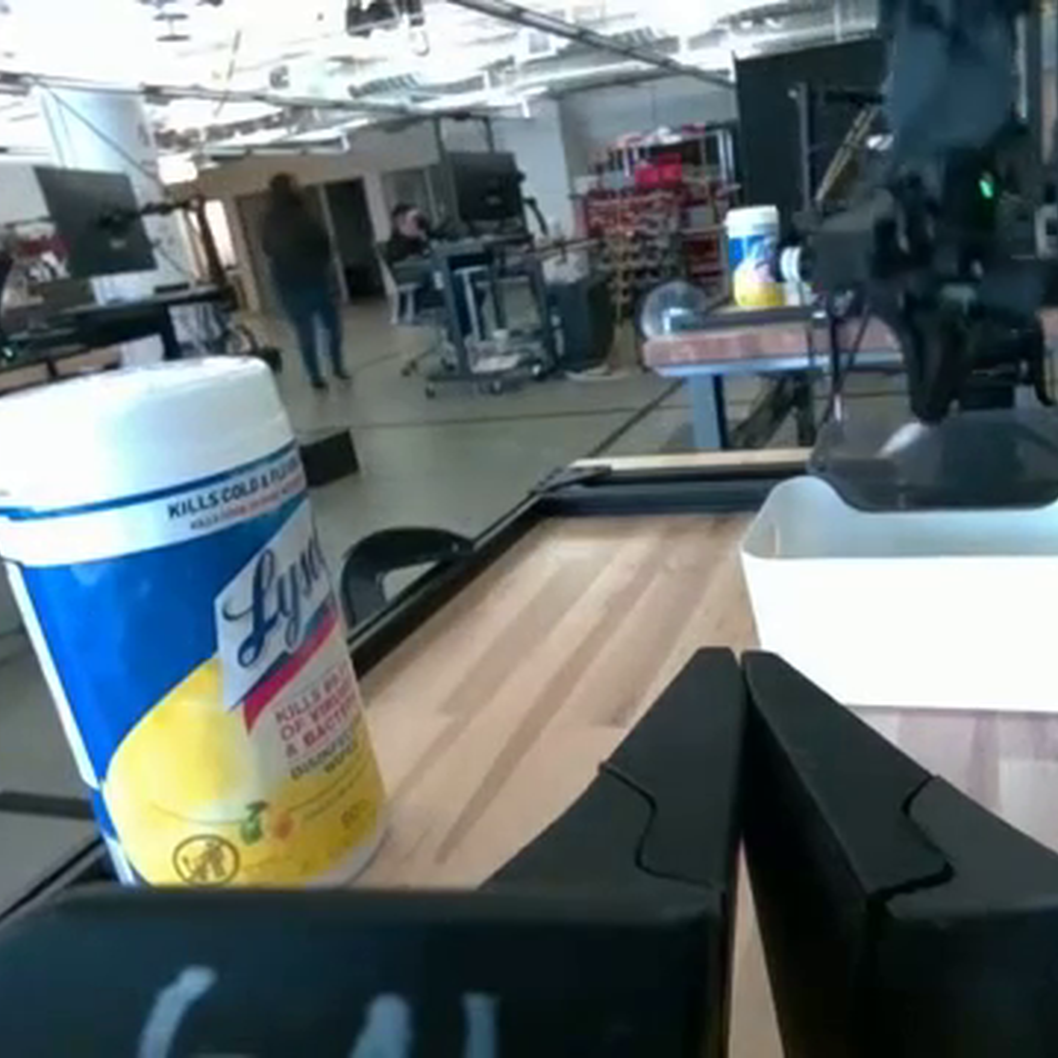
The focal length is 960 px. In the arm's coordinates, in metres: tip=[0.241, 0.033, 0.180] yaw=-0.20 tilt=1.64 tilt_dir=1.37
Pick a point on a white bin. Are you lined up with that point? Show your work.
White bin: at (930, 606)
Where the gripper would land, going straight down: below the picture
Gap right in the picture ≈ 0.094 m
Gap up in the picture ≈ 0.305 m
Picture right, in the arm's axes = (cos(yaw), sin(yaw)) = (cos(-0.20), sin(-0.20)) = (0.980, -0.199)
Picture up, in the arm's axes = (-sin(yaw), cos(yaw)) = (0.199, 0.980)
Move = gap right × picture right + gap up × picture up = 0.094 × (0.980, -0.199) + 0.305 × (0.199, 0.980) = (0.153, 0.280) m
Goal = tip + move = (0.241, 0.033) + (0.153, 0.280) = (0.394, 0.313) m
Length of the move = √(0.153² + 0.280²) = 0.319 m
Lined up (within 0.02 m)? 0.319 ≥ 0.02, so no
